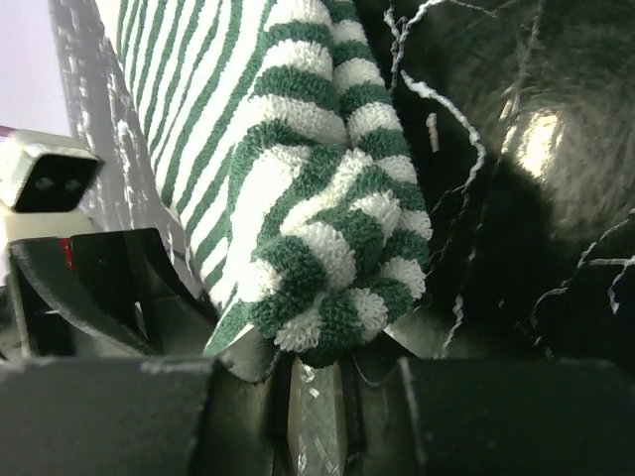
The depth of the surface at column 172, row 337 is 220 mm.
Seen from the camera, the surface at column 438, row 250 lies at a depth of 124 mm.
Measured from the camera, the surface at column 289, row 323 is 82 mm away.
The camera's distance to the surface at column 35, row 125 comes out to 529 mm.
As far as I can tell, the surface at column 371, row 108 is 99 mm from the camera.
